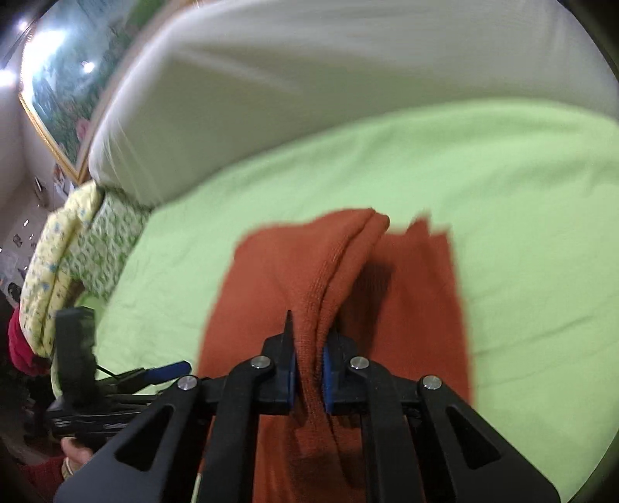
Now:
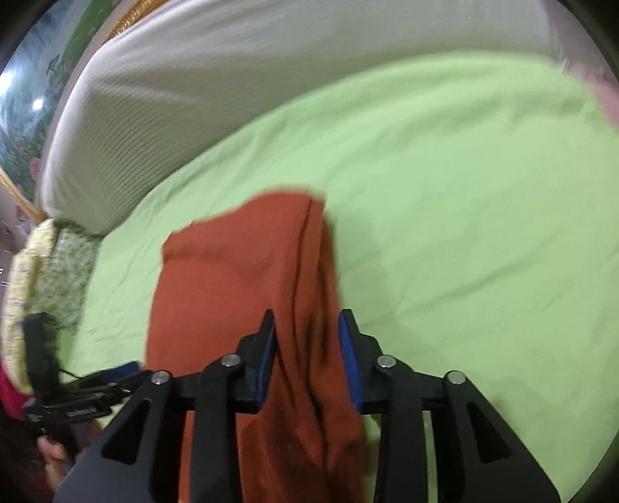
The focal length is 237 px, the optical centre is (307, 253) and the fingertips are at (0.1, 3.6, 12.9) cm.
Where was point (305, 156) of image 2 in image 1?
[412, 177]
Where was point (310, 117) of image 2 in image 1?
[417, 136]
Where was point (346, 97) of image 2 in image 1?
[453, 124]
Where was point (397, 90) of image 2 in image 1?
[499, 130]
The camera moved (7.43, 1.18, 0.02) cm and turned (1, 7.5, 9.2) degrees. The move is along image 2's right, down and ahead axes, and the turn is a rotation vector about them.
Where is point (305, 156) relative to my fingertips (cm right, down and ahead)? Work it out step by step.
In image 1: (412, 177)
Lens distortion: too large to triangulate
Depth ≈ 24.5 cm
Right of the camera ≈ -0.3 cm
Down from the camera ≈ -10.7 cm
Offset = (right, down, depth) − fingertips = (-0.3, -10.7, 24.5) − (0.1, 3.6, 12.9) = (-0.4, -14.3, 11.6) cm
Between the fingers? no
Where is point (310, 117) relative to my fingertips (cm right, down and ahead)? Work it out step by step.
In image 1: (417, 136)
Lens distortion: too large to triangulate
Depth ≈ 26.1 cm
Right of the camera ≈ 0.4 cm
Down from the camera ≈ -16.9 cm
Offset = (right, down, depth) − fingertips = (0.4, -16.9, 26.1) − (0.1, 3.6, 12.9) = (0.3, -20.5, 13.2) cm
Between the fingers? no
